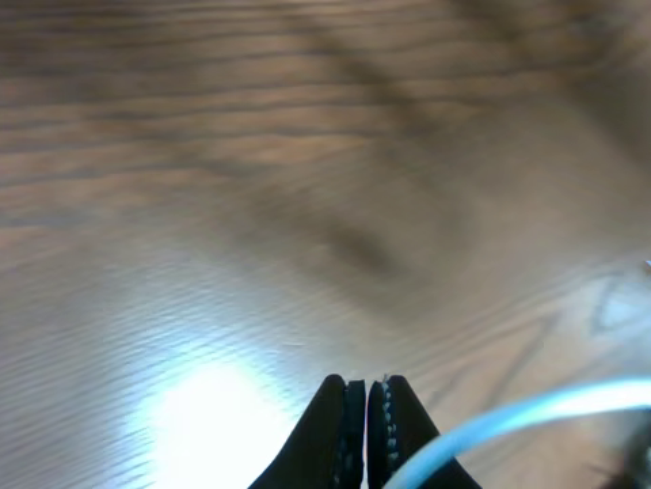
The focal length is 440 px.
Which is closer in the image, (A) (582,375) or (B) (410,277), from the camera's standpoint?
(B) (410,277)

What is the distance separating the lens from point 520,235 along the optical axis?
33.6 centimetres

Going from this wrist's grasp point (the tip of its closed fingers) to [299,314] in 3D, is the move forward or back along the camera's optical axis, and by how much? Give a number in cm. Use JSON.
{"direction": "forward", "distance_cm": 17.6}

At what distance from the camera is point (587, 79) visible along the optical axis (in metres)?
0.355

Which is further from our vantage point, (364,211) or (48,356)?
(364,211)

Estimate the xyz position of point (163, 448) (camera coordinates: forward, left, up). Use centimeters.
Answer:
(24.6, 8.7, -11.1)

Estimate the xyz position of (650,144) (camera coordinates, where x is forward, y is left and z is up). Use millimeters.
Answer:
(394, -313, 96)

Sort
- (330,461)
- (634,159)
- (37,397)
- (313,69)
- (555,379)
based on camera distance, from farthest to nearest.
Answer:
(634,159) → (555,379) → (313,69) → (37,397) → (330,461)

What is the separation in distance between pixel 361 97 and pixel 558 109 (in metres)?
0.182

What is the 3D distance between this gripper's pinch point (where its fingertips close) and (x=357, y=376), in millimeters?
202

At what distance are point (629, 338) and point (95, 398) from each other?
445 mm

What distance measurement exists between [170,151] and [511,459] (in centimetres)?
34.4

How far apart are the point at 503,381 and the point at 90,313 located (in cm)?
29.1

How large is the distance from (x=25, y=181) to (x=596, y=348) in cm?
43.9

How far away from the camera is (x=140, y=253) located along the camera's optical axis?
9.27 inches

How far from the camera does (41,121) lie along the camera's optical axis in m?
0.216

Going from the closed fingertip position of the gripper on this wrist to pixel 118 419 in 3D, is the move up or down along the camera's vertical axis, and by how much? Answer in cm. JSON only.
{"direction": "down", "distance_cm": 5.6}

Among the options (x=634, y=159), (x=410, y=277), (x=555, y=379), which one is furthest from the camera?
(x=634, y=159)

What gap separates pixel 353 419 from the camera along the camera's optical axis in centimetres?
7.9

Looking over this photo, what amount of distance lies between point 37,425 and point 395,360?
0.201m

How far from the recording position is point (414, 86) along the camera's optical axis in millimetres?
291

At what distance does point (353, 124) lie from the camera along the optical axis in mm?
275

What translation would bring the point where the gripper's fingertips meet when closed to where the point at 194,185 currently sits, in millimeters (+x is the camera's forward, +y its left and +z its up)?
(148, 77, 65)

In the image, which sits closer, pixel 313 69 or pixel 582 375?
pixel 313 69

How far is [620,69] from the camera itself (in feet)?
1.215

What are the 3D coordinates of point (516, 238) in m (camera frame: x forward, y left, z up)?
(0.334, -0.150, 0.005)

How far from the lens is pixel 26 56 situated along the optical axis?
212 millimetres
